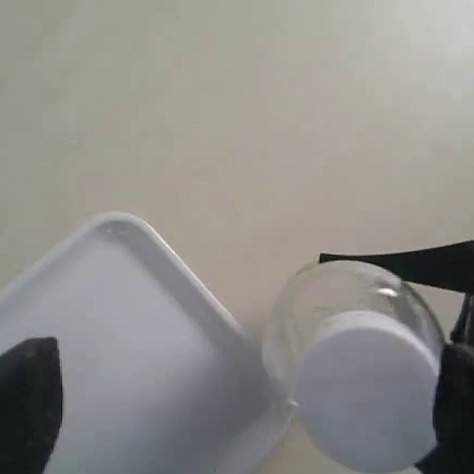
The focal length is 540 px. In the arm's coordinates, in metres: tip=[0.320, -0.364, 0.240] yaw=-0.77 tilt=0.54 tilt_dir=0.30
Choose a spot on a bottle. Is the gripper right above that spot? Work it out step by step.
Bottle: pixel (353, 344)
Spot straight below the gripper: (147, 325)
Gap right in the image ≈ 0.035 m
Gap up in the image ≈ 0.005 m (measured parallel to the ground, though from here the point appears below the landing spot)
Image right, in the arm's axes = (cos(yaw), sin(yaw)) = (cos(-0.77), sin(-0.77)) = (0.718, -0.696)
Image up, in the arm's axes = (-sin(yaw), cos(yaw)) = (0.696, 0.718)
Move = gap right × image right + gap up × image up = 0.035 × (0.718, -0.696) + 0.005 × (0.696, 0.718) = (0.029, -0.021) m
New position = tip + move = (0.320, -0.364) + (0.029, -0.021) = (0.349, -0.385) m
Distance to move = √(0.029² + (-0.021)²) = 0.036 m
Lined up (within 0.02 m)? 0.036 ≥ 0.02, so no
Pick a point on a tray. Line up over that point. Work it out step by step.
Tray: pixel (173, 412)
Spot straight below the gripper: (147, 325)
Gap right in the image ≈ 0.019 m
Gap up in the image ≈ -0.058 m
Image right, in the arm's axes = (cos(yaw), sin(yaw)) = (cos(-0.77), sin(-0.77)) = (0.718, -0.696)
Image up, in the arm's axes = (-sin(yaw), cos(yaw)) = (0.696, 0.718)
Move = gap right × image right + gap up × image up = 0.019 × (0.718, -0.696) + (-0.058) × (0.696, 0.718) = (-0.027, -0.055) m
New position = tip + move = (0.320, -0.364) + (-0.027, -0.055) = (0.293, -0.419) m
Distance to move = √((-0.027)² + (-0.055)²) = 0.061 m
Lined up before moving (within 0.02 m)? 0.061 ≥ 0.02, so no
